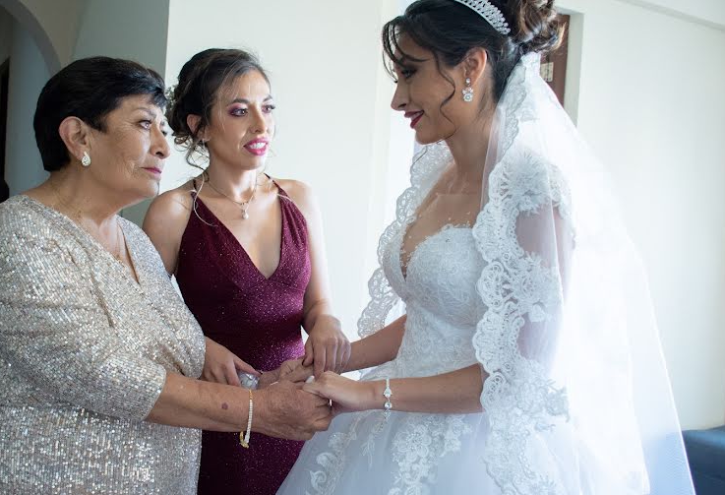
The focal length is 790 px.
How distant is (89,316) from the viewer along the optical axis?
4.63 feet

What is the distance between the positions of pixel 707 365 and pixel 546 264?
3.86 metres

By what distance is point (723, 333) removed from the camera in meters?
4.91

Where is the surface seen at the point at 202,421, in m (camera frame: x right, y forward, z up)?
(-0.31, 1.52, -0.33)

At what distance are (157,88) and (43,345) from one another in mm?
602

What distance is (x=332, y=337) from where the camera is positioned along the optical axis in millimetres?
1991

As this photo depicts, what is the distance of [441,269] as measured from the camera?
1.62 meters

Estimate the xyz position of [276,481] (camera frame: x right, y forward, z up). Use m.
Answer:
(-0.23, 2.12, -0.63)

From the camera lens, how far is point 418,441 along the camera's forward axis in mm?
1591

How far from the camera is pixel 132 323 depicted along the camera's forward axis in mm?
1524

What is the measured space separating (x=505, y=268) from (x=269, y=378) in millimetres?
808

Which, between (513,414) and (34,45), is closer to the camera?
(513,414)

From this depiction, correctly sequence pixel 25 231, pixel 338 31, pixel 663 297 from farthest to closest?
pixel 663 297 → pixel 338 31 → pixel 25 231

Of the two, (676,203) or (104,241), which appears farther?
(676,203)

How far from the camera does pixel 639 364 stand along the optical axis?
1.68 m

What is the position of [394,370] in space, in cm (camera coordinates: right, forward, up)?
(7, 180, -28)

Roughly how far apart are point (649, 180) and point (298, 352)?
9.73 feet

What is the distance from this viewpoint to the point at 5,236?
1.38 m

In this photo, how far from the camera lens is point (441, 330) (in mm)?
1688

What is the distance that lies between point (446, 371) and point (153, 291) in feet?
2.06

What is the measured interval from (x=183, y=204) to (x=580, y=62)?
269 cm

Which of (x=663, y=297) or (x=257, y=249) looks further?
(x=663, y=297)

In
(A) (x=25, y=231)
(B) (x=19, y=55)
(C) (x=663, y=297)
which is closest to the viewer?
(A) (x=25, y=231)
